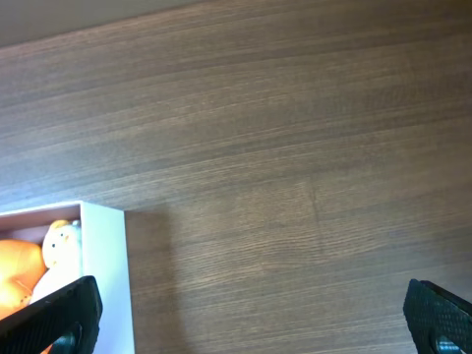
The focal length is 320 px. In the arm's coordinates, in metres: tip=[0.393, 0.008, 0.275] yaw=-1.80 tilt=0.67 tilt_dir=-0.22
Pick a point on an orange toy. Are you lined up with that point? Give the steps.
Orange toy: at (6, 268)
Spot straight below the gripper: (263, 264)
Gap right in the image ~ -0.265 m
Gap up in the image ~ -0.006 m
Image right, in the arm's axes = (cos(yaw), sin(yaw)) = (cos(-1.80), sin(-1.80)) = (-0.227, -0.974)
Image up, in the arm's axes = (-sin(yaw), cos(yaw)) = (0.974, -0.227)
Move = gap right * image right + gap up * image up = -0.265 * (-0.227, -0.974) + (-0.006) * (0.974, -0.227) = (0.054, 0.259) m
New position = tip + move = (0.393, 0.008) + (0.054, 0.259) = (0.447, 0.267) m
Length of the move = sqrt(0.054**2 + 0.259**2) = 0.265 m
Lined up (within 0.02 m)? 0.265 >= 0.02, so no
